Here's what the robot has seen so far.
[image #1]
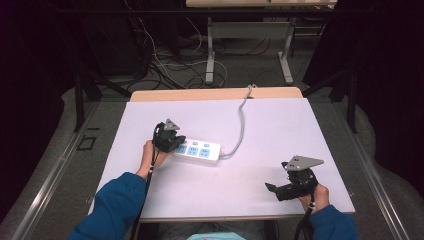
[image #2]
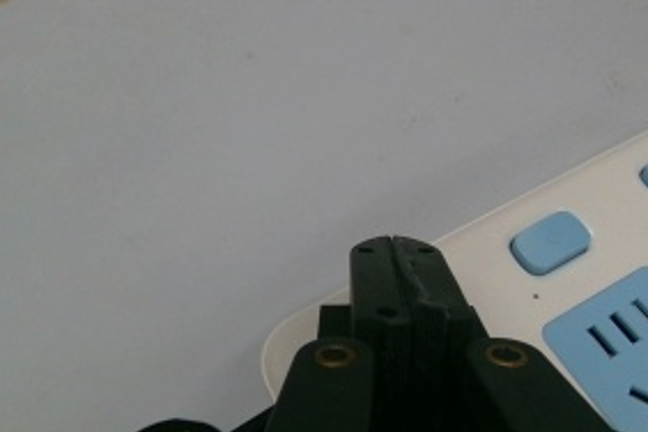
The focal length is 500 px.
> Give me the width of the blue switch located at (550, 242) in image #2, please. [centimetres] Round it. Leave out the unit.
1
